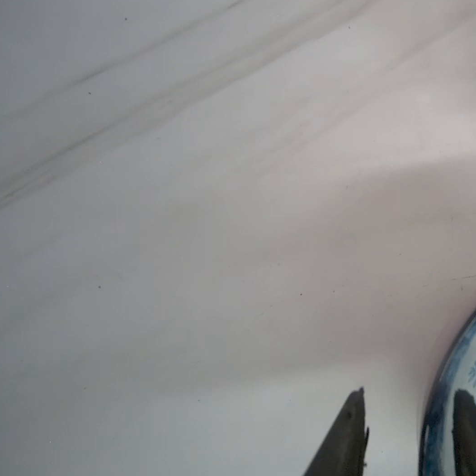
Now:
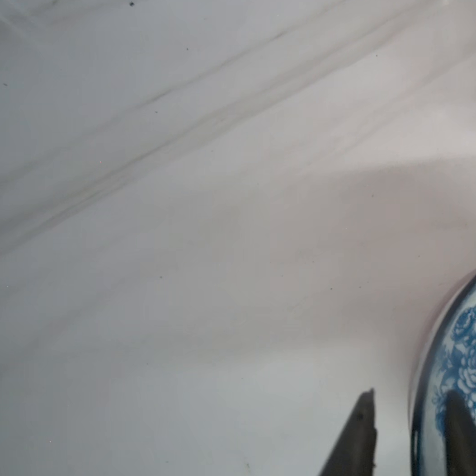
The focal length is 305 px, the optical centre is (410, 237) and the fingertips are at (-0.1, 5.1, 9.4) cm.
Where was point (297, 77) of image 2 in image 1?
[257, 51]
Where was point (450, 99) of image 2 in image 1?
[432, 77]
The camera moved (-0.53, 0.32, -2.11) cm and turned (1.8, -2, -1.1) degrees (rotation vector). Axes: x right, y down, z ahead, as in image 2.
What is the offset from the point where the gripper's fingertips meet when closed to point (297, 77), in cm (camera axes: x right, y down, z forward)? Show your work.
In image 1: (257, 51)
Lens distortion: small
Without the rotation = (257, 51) rotated by (-1.8, 2, 1.1) degrees = (276, 64)
Shift in x = 276 - 297 = -21 px
Pixels from centre = 276 - 410 = -134 px
Depth = (focal length * move right - pixels from centre * move ahead) / shift = (305 * (-0.53) - (-134) * (-2.11)) / (-21) = (-161.65 - 282.74) / (-21) = -444.39 / (-21) = 21.2 cm
Right of the camera ≈ -7.9 cm
Down from the camera ≈ -10.4 cm
From the fingertips = (right, down, depth) - fingertips = (-7.9, -10.4, 21.2) - (-0.1, 5.1, 9.4) = (-7.8, -15.5, 11.8) cm
Would closing now pinch that exact spot? no
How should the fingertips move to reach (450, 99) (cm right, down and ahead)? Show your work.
In image 1: (432, 77)
Lens distortion: small
Without the rotation = (432, 77) rotated by (-1.8, 2, 1.1) degrees = (445, 89)
Shift in y = 89 - 99 = -10 px
Pixels from centre = 89 - 237 = -148 px
Depth = (focal length * move down - pixels from centre * move ahead) / shift = (305 * 0.32 - (-148) * (-2.11)) / (-10) = (97.6 - 312.28) / (-10) = -214.68 / (-10) = 21.5 cm
Right of the camera ≈ 2.8 cm
Down from the camera ≈ -9.0 cm
From the fingertips = (right, down, depth) - fingertips = (2.8, -9.0, 21.5) - (-0.1, 5.1, 9.4) = (2.9, -14.1, 12.1) cm
Would closing now pinch that exact spot? no
